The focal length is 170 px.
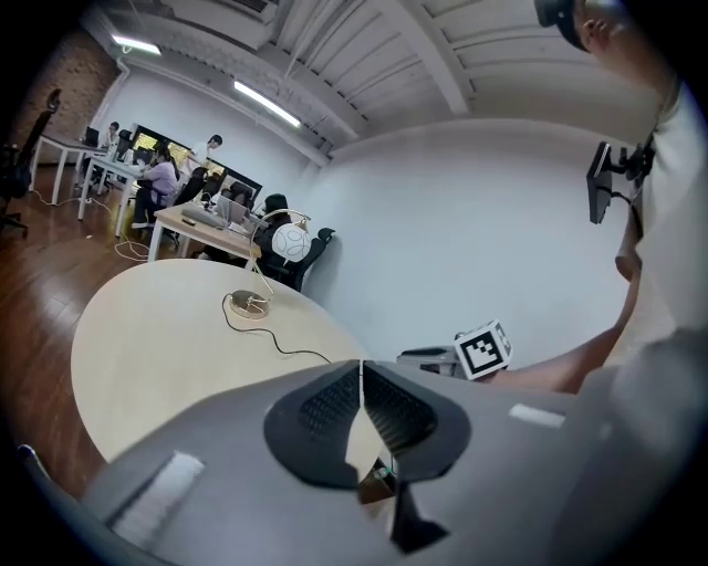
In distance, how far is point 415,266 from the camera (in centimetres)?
106.5

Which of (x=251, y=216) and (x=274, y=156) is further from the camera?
(x=274, y=156)

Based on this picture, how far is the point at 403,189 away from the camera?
4.397 ft

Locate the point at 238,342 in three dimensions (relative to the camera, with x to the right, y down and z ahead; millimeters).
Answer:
(-322, 167, 388)

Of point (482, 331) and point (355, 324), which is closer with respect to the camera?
point (482, 331)

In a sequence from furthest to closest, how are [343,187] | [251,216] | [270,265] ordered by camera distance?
[343,187], [251,216], [270,265]

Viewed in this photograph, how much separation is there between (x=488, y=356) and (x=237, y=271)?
0.94m

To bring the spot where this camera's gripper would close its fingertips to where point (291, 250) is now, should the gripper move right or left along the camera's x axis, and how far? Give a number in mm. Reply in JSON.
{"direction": "left", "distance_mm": 210}

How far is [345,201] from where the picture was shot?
1.92m

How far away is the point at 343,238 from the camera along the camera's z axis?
1.70m

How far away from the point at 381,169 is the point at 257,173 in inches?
110.91

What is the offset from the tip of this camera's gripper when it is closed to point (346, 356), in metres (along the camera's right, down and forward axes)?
(-0.045, 0.246, 0.520)

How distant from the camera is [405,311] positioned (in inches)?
40.11

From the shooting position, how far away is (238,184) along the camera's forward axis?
173.4cm

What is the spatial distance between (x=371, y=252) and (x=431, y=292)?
0.62 m

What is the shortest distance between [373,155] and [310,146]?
173.1 centimetres

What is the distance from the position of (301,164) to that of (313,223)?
209.1cm

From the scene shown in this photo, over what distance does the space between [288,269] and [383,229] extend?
1013mm

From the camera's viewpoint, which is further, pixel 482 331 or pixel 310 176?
pixel 310 176

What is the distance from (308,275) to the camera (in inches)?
77.01

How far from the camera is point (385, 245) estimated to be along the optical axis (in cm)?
129.0

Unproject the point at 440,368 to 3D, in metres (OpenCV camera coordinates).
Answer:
(0.144, 0.149, 0.248)

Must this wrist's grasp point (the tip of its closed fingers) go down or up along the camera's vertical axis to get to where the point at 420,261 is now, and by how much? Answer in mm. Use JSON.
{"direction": "up", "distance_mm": 184}

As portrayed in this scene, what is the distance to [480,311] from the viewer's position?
28.86 inches

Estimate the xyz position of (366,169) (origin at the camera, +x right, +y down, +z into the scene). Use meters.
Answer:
(0.130, -1.391, 1.853)

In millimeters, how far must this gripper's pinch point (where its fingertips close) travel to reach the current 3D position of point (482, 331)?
205

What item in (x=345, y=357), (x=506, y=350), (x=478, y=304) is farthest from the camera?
(x=478, y=304)
